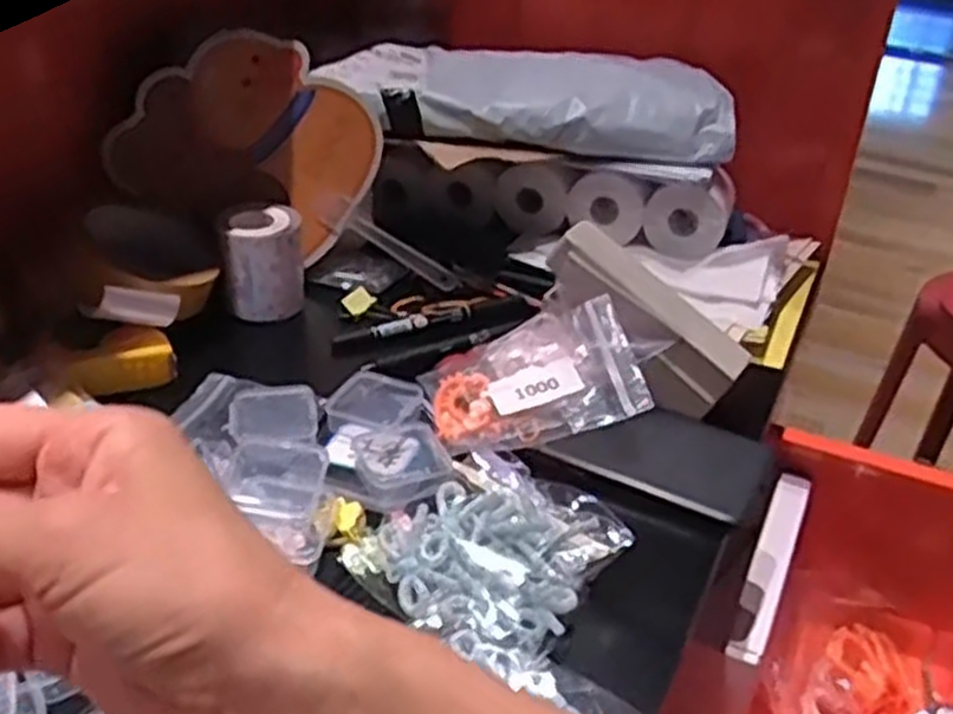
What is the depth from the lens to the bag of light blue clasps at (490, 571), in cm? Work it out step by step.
Edges: (576, 489), (454, 649)
Real size parallel to the image plane ~ 9.3 cm
Size in the image = sqrt((576 - 454)**2 + (649 - 489)**2) = 201 px
Focal length ~ 940 px
Depth = focal length * real size / size in the image = 940 * 9.3 / 201 = 43.5 cm
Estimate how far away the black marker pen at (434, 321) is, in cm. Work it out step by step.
Edges: (332, 342), (533, 298)
Real size parallel to the image plane ~ 13.8 cm
Size in the image = sqrt((533 - 332)**2 + (342 - 298)**2) = 206 px
Depth = focal length * real size / size in the image = 940 * 13.8 / 206 = 63.0 cm
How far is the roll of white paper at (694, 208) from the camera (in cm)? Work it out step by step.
Edges: (643, 213), (732, 213)
Real size parallel to the image plane ~ 6.5 cm
Size in the image = 732 - 643 = 89 px
Depth = focal length * real size / size in the image = 940 * 6.5 / 89 = 68.7 cm
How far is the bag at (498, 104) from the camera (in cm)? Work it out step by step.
Edges: (311, 72), (736, 110)
Real size parallel to the image plane ~ 31.0 cm
Size in the image = sqrt((736 - 311)**2 + (110 - 72)**2) = 427 px
Depth = focal length * real size / size in the image = 940 * 31.0 / 427 = 68.2 cm
